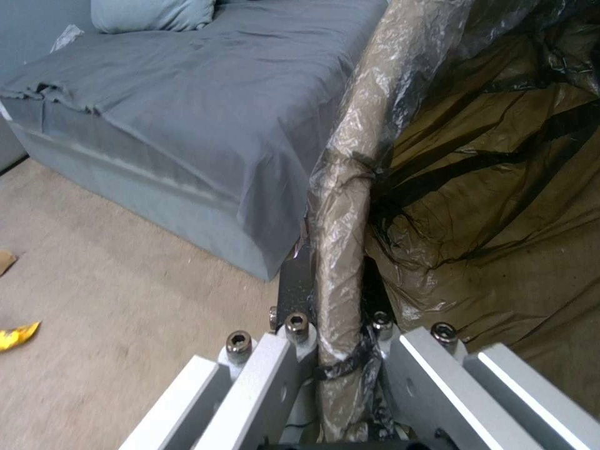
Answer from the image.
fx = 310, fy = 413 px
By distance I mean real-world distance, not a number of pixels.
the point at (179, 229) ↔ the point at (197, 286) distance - 13.8 centimeters
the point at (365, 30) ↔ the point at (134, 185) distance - 63.8 centimeters
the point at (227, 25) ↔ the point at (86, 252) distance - 61.0 centimeters
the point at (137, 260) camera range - 76.7 centimeters
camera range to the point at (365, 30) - 72.9 centimeters
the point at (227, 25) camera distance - 85.5 centimeters
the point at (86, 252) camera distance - 82.3 centimeters
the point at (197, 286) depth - 68.6 centimeters
